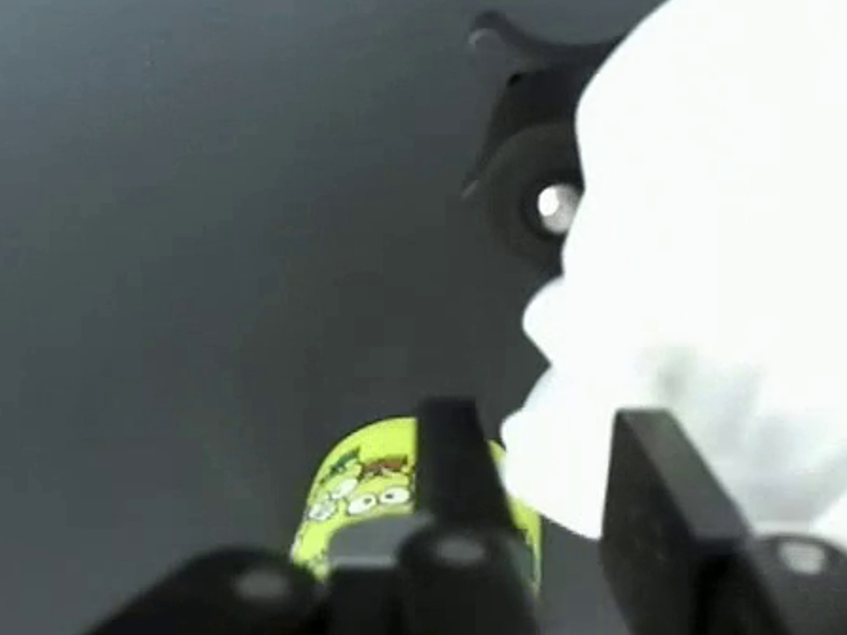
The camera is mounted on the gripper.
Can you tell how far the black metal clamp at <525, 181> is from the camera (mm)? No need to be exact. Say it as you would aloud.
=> one hundred ninety-six millimetres
